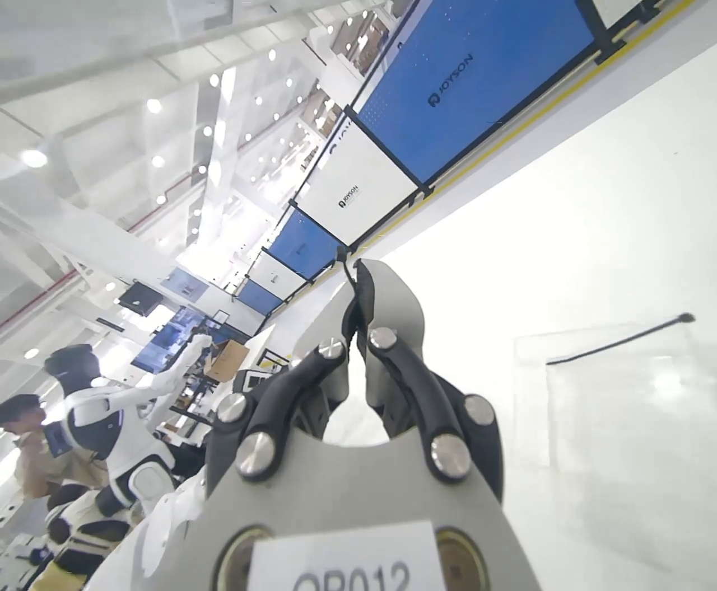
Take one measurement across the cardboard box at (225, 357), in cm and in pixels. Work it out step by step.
Actual span ≈ 26.7 cm
Opposite edges: (213, 379), (235, 342)
Apparent span = √((235 − 213)² + (379 − 342)²) = 43 px
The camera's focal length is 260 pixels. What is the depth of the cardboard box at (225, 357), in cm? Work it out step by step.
Distance = focal length × actual span / apparent span = 260 × 26.7 / 43 = 161.4 cm
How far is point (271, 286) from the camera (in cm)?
431.6
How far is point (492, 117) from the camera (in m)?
1.909
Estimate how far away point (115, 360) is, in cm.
442.2
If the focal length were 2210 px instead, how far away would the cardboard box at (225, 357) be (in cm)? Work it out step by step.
Distance = focal length × actual span / apparent span = 2210 × 26.7 / 43 = 1372.3 cm
